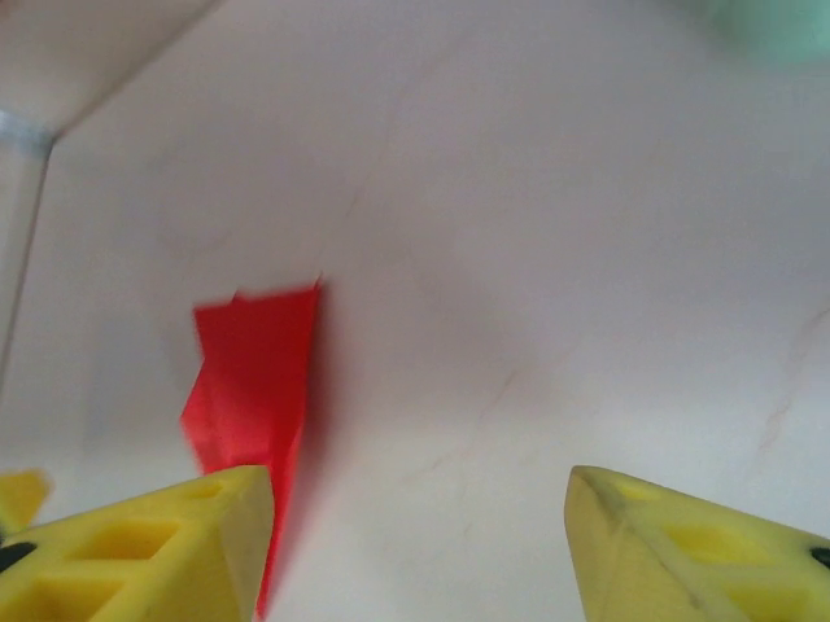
Would moving the gripper 10 centimeters in its pointing direction leave it still before the red paper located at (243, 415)?

Yes.

In the photo, does the red paper appear to the left of the hand?

Yes.

